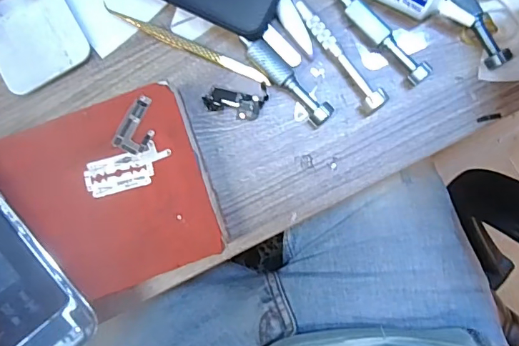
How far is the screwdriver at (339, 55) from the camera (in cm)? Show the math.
Edge pixels: (299, 0), (378, 109)
True size across the line of sight ≈ 9.6 cm
Size in pixels = sqrt((378 - 299)^2 + (109 - 0)^2) = 135 px
Focal length ≈ 450 px
Distance = focal length * true size / size in pixels = 450 * 9.6 / 135 = 32.0 cm
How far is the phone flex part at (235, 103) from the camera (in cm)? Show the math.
Edge pixels: (201, 99), (263, 107)
True size across the line of sight ≈ 4.4 cm
Size in pixels = sqrt((263 - 201)^2 + (107 - 99)^2) = 63 px
Distance = focal length * true size / size in pixels = 450 * 4.4 / 63 = 31.4 cm
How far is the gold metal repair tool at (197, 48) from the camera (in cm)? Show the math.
Edge pixels: (107, 12), (270, 81)
True size across the line of sight ≈ 12.9 cm
Size in pixels = sqrt((270 - 107)^2 + (81 - 12)^2) = 177 px
Distance = focal length * true size / size in pixels = 450 * 12.9 / 177 = 32.8 cm
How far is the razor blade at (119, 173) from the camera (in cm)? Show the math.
Edge pixels: (84, 182), (153, 164)
True size across the line of sight ≈ 4.4 cm
Size in pixels = sqrt((153 - 84)^2 + (182 - 164)^2) = 71 px
Distance = focal length * true size / size in pixels = 450 * 4.4 / 71 = 27.9 cm
